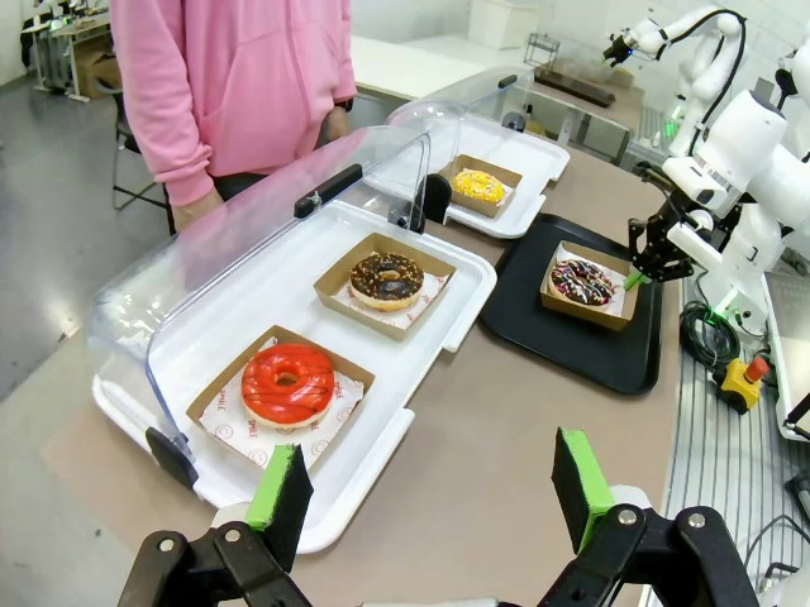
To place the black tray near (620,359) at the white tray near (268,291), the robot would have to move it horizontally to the left in the image.
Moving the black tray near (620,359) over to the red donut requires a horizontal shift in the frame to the left.
